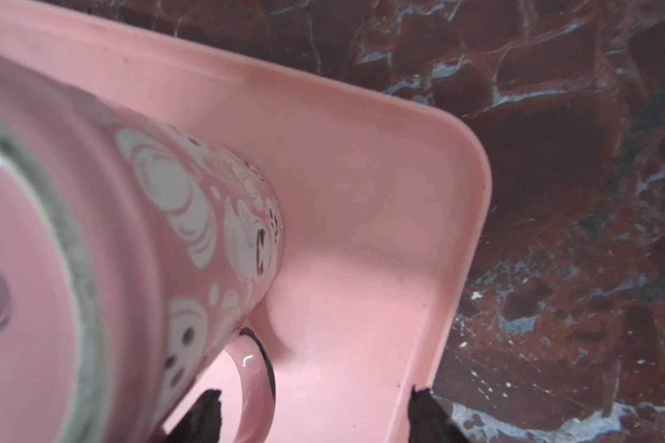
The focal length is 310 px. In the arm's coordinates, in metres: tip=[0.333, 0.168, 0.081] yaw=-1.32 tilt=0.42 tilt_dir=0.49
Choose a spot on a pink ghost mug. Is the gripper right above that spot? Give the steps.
Pink ghost mug: pixel (77, 296)
Spot straight below the gripper: (327, 322)
Offset right in the picture ≈ -0.031 m
Offset up in the picture ≈ 0.043 m
Picture right, in the arm's axes = (cos(yaw), sin(yaw)) = (cos(-1.32), sin(-1.32)) = (0.248, -0.969)
Picture up, in the arm's axes = (-sin(yaw), cos(yaw)) = (0.969, 0.248)
Move = offset right × picture right + offset up × picture up = -0.031 × (0.248, -0.969) + 0.043 × (0.969, 0.248) = (0.034, 0.041) m
New position = tip + move = (0.333, 0.168) + (0.034, 0.041) = (0.367, 0.209) m
Length of the move = √(0.034² + 0.041²) = 0.053 m
Lined up (within 0.02 m)? 0.053 ≥ 0.02, so no
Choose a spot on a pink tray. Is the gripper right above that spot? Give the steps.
Pink tray: pixel (376, 169)
Spot straight below the gripper: (327, 322)
Offset right in the picture ≈ 0.023 m
Offset up in the picture ≈ 0.075 m
Picture right, in the arm's axes = (cos(yaw), sin(yaw)) = (cos(-1.32), sin(-1.32)) = (0.248, -0.969)
Picture up, in the arm's axes = (-sin(yaw), cos(yaw)) = (0.969, 0.248)
Move = offset right × picture right + offset up × picture up = 0.023 × (0.248, -0.969) + 0.075 × (0.969, 0.248) = (0.078, -0.004) m
New position = tip + move = (0.333, 0.168) + (0.078, -0.004) = (0.411, 0.164) m
Length of the move = √(0.078² + (-0.004)²) = 0.078 m
Lined up (within 0.02 m)? 0.078 ≥ 0.02, so no
